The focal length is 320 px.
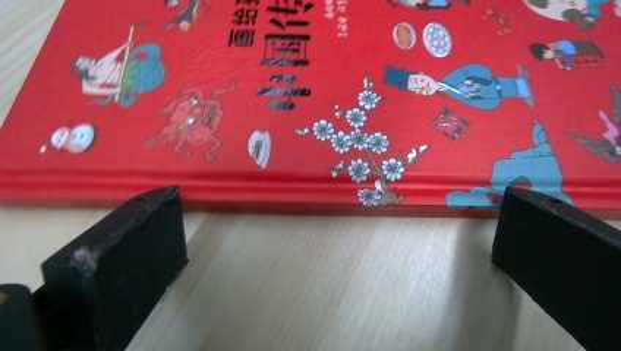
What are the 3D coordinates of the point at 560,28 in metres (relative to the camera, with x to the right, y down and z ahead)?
(0.084, -0.049, 0.106)

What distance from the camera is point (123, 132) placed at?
94 mm

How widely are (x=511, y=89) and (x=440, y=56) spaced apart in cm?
2.4

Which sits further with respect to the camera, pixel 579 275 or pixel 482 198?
pixel 482 198

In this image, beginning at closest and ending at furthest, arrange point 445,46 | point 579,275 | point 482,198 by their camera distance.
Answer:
point 579,275, point 482,198, point 445,46

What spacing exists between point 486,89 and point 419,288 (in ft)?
0.211

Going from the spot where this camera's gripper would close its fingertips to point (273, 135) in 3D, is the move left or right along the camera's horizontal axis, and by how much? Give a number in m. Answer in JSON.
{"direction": "left", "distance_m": 0.021}

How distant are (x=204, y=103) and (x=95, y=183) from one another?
0.038 m

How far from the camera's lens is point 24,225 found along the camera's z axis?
0.325 ft

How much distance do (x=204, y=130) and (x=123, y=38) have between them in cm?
5.0

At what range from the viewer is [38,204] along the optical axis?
96mm

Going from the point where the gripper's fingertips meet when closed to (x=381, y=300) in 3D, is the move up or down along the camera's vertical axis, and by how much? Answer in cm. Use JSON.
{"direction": "down", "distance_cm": 3.0}

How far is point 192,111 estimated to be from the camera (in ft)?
0.317

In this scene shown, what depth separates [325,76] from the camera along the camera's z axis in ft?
0.330

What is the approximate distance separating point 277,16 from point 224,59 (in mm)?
26

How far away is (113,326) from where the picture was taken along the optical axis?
0.183ft

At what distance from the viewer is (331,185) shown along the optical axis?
0.087 meters

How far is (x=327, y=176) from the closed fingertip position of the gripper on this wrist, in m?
0.027

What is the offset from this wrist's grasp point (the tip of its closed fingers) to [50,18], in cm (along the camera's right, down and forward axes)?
(-12.6, -7.7, 2.8)

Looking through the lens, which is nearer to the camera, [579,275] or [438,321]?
[579,275]

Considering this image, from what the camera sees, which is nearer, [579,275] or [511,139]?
[579,275]

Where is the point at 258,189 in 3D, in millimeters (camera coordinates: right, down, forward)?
(-14, 4, 87)

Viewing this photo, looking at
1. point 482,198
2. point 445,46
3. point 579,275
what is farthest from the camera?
point 445,46

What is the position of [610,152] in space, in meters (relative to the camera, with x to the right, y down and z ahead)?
(0.085, -0.006, 0.089)

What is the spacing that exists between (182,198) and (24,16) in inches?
5.22

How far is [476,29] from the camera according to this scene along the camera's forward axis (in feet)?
0.354

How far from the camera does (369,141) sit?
0.091m
